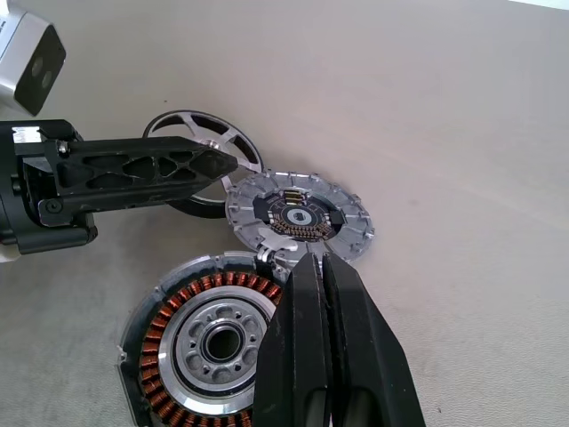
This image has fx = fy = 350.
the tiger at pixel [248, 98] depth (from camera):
no tiger visible
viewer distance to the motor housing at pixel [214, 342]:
6.3 inches
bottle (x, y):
not visible
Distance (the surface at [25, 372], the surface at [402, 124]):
12.1 inches
